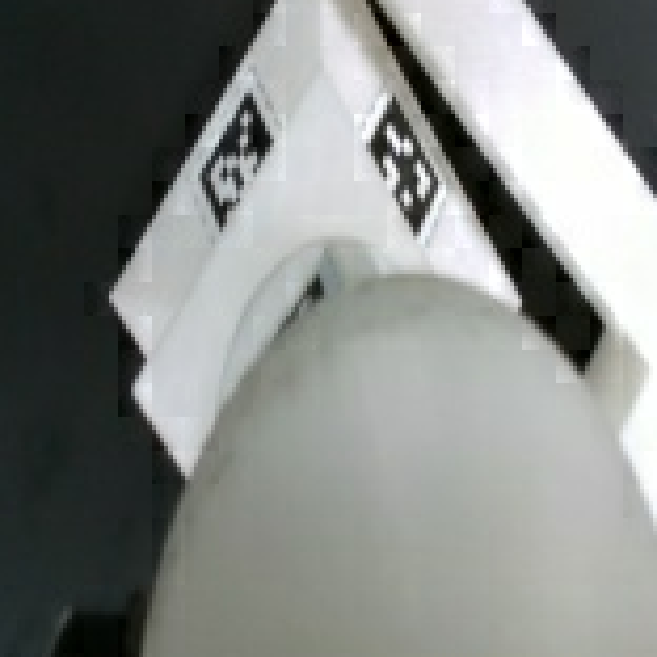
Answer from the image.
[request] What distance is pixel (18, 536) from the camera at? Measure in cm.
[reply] 20.9 cm.
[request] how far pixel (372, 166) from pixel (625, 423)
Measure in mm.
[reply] Looks like 78 mm.
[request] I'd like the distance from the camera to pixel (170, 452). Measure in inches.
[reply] Approximately 7.6 in.
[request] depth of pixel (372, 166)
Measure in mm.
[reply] Pixel (372, 166) sits about 185 mm away.
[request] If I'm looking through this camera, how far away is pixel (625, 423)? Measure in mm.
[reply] Its depth is about 174 mm.
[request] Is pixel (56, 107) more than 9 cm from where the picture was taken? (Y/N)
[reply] Y.
